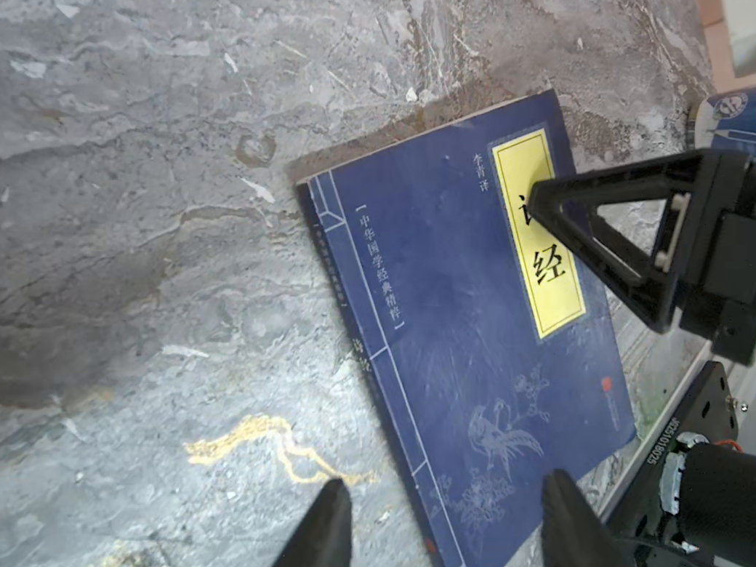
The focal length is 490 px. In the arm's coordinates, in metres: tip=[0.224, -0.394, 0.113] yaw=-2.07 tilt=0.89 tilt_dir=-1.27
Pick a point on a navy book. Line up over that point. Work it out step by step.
Navy book: at (477, 317)
Where the gripper would land: (266, 402)
Error right in the picture ~ 0.088 m
Error up in the picture ~ 0.023 m
Picture right, in the arm's axes = (cos(yaw), sin(yaw)) = (cos(-2.07), sin(-2.07)) = (-0.479, -0.878)
Picture up, in the arm's axes = (-sin(yaw), cos(yaw)) = (0.878, -0.479)
Move = error right * picture right + error up * picture up = 0.088 * (-0.479, -0.878) + 0.023 * (0.878, -0.479) = (-0.022, -0.088) m
New position = tip + move = (0.224, -0.394) + (-0.022, -0.088) = (0.202, -0.482) m
Length of the move = sqrt((-0.022)**2 + (-0.088)**2) = 0.091 m
Already lined up (within 0.02 m)? 0.091 >= 0.02, so no
